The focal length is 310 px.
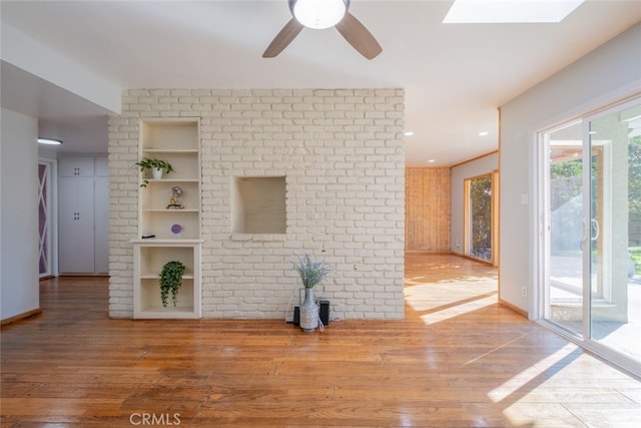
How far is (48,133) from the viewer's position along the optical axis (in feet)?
13.7

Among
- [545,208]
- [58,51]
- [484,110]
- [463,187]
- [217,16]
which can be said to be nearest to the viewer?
[217,16]

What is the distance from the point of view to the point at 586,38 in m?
2.26

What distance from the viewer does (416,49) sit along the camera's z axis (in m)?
2.41

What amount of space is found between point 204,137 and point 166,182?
0.71 metres

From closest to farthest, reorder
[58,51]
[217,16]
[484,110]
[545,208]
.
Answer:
[217,16]
[58,51]
[545,208]
[484,110]

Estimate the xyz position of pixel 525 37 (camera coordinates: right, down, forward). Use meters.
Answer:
(1.50, -1.29, 2.24)

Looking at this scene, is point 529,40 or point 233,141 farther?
point 233,141

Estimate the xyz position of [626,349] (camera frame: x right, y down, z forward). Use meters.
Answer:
(2.29, 1.01, 2.29)

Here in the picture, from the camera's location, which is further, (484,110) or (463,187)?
(463,187)

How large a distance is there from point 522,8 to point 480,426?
2598 millimetres

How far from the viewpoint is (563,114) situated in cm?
276

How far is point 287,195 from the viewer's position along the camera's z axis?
3.22 meters

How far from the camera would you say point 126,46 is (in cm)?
237

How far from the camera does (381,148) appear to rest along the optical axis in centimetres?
319

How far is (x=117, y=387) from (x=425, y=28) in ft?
10.4

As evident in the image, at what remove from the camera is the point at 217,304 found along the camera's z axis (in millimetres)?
3262

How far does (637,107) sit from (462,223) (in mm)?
5783

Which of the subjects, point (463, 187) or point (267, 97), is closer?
point (267, 97)

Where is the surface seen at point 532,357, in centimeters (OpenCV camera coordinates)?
(166, 112, 240)

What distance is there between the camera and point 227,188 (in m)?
3.25

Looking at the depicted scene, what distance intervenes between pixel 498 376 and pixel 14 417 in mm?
2984

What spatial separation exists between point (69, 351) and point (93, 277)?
350 cm
